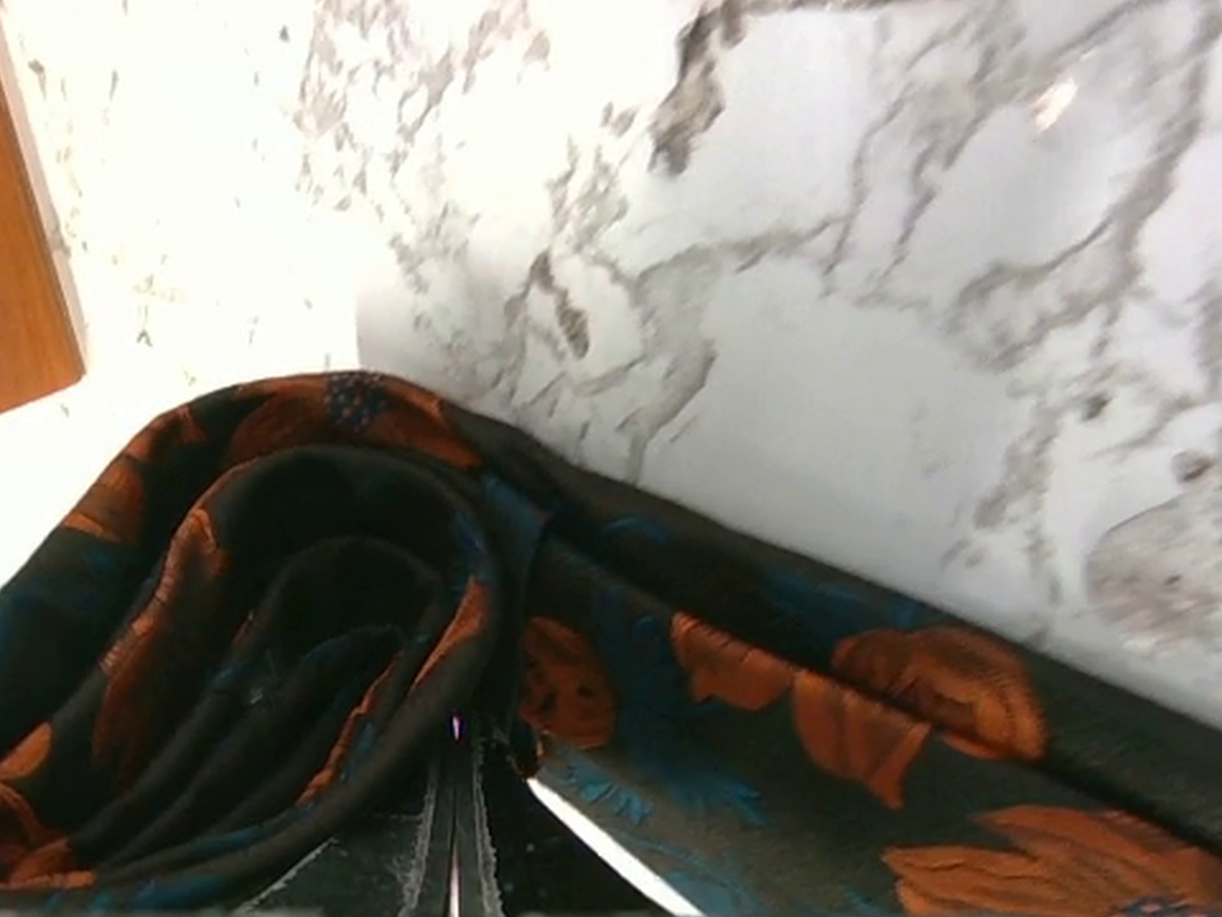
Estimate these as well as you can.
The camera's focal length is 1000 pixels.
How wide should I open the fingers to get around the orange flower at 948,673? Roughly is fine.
1cm

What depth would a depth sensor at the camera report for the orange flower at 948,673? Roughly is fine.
10cm

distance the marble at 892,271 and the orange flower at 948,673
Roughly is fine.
4cm

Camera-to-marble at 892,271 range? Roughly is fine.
9cm

